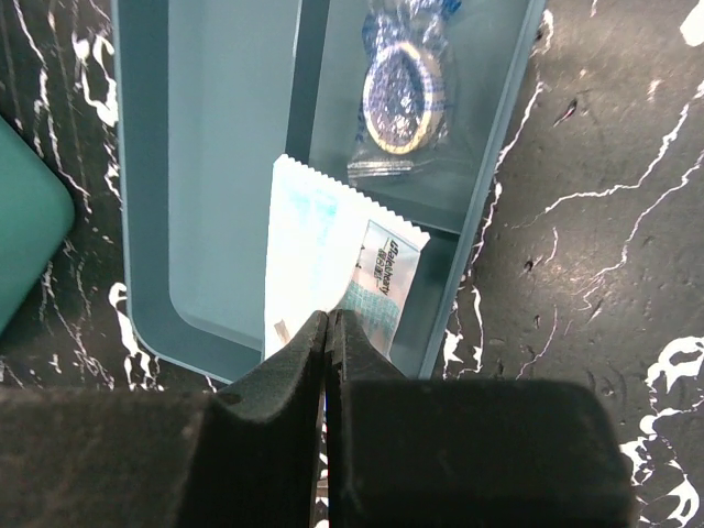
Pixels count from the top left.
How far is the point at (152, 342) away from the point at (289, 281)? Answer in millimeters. I'd say 120 millimeters.
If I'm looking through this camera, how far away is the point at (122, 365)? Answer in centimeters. I'd estimate 28.4 centimeters.
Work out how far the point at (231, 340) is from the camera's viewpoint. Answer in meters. The camera is 0.245 meters from the point at (231, 340).
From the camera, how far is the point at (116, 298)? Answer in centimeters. Depth: 26.3 centimeters.
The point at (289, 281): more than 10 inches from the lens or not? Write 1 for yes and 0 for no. 0
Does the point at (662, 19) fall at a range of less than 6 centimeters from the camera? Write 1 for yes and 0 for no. 0
